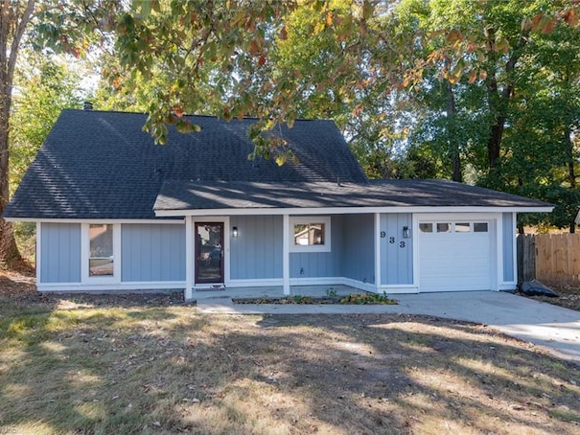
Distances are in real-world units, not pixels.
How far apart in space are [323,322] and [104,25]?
5.80 meters

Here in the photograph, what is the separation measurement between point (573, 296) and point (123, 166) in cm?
1338

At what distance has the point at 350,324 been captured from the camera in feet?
25.0

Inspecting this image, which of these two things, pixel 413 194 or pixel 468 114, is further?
pixel 468 114

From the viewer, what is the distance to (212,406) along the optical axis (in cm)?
422

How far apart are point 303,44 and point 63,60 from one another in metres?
11.4

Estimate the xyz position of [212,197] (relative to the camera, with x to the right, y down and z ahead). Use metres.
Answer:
(-2.01, -0.51, 10.81)

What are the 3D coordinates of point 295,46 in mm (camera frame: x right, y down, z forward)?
(295, -8853, 21627)

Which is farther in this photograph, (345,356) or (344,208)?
(344,208)

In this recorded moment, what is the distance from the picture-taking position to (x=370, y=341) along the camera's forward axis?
6.48m

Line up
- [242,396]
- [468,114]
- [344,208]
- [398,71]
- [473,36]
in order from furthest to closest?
[468,114] → [344,208] → [398,71] → [473,36] → [242,396]

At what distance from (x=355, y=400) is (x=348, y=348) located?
5.80ft

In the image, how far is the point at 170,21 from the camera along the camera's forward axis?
5.49 metres

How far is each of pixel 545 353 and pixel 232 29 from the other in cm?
625

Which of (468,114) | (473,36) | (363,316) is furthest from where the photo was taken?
(468,114)

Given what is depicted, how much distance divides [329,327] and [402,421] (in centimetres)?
343

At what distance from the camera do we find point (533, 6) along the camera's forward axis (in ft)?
52.7

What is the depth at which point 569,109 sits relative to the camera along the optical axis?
1720 cm

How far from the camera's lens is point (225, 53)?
4.69 meters

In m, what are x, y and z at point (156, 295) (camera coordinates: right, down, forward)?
(-3.58, 2.10, 11.20)

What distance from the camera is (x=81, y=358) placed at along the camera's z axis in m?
5.59

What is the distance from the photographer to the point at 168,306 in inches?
381

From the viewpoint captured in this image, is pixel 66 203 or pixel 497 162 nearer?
pixel 66 203
